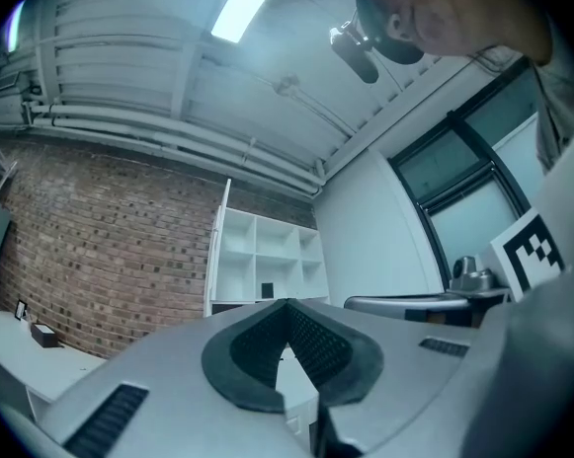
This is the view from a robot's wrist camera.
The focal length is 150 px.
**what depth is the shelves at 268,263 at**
The camera is 125.9 cm from the shelves at 268,263.

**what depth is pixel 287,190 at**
The camera is 194.3 cm from pixel 287,190.

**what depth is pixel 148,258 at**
The camera is 83.8 cm from pixel 148,258.

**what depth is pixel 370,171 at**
The camera is 143.7 cm from pixel 370,171.

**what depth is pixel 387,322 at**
The camera is 6.2 cm from pixel 387,322.

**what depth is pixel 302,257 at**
The camera is 148.6 cm from pixel 302,257.

